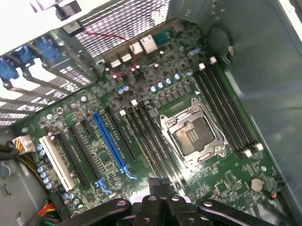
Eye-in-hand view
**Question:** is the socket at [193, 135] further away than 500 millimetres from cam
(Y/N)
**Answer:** N.

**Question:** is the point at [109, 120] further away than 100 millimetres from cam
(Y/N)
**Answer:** Y.

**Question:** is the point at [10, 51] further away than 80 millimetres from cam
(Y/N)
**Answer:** Y.

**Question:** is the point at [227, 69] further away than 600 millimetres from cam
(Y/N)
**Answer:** N.

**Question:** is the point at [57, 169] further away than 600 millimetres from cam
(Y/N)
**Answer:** N.

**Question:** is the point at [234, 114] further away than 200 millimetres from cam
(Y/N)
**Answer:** Y.

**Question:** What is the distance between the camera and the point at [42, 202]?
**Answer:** 263 millimetres.

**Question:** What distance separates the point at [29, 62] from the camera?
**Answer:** 176 millimetres.

